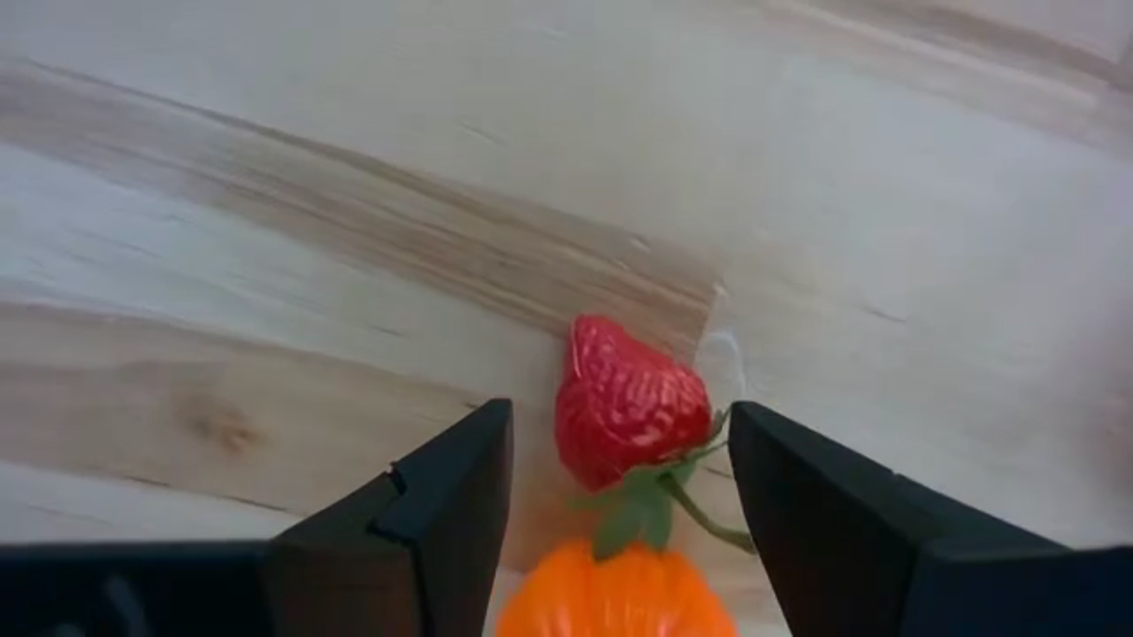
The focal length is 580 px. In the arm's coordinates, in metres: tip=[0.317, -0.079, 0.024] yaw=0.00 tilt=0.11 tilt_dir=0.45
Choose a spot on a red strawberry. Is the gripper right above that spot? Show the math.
Red strawberry: pixel (624, 402)
Where the gripper would land: (621, 417)
Error right in the image ≈ 0.001 m
Error up in the image ≈ 0.002 m
Image right, in the arm's axes = (cos(yaw), sin(yaw)) = (cos(0.00), sin(0.00)) = (1.000, 0.000)
Image up, in the arm's axes = (-sin(yaw), cos(yaw)) = (0.000, 1.000)
Move = error right · image right + error up · image up = 0.001 · (1.000, 0.000) + 0.002 · (0.000, 1.000) = (0.001, 0.002) m
New position = tip + move = (0.317, -0.079) + (0.001, 0.002) = (0.318, -0.077) m
Distance to move = √(0.001² + 0.002²) = 0.002 m
Lined up (within 0.02 m)? 0.002 < 0.02, so yes
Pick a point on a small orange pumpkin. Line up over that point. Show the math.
Small orange pumpkin: pixel (609, 600)
Where the gripper would land: (621, 417)
Error right in the image ≈ -0.004 m
Error up in the image ≈ -0.032 m
Image right, in the arm's axes = (cos(yaw), sin(yaw)) = (cos(0.00), sin(0.00)) = (1.000, 0.000)
Image up, in the arm's axes = (-sin(yaw), cos(yaw)) = (0.000, 1.000)
Move = error right · image right + error up · image up = -0.004 · (1.000, 0.000) + (-0.032) · (0.000, 1.000) = (-0.004, -0.032) m
New position = tip + move = (0.317, -0.079) + (-0.004, -0.032) = (0.313, -0.111) m
Distance to move = √((-0.004)² + (-0.032)²) = 0.032 m
Lined up already (within 0.02 m)? 0.032 ≥ 0.02, so no
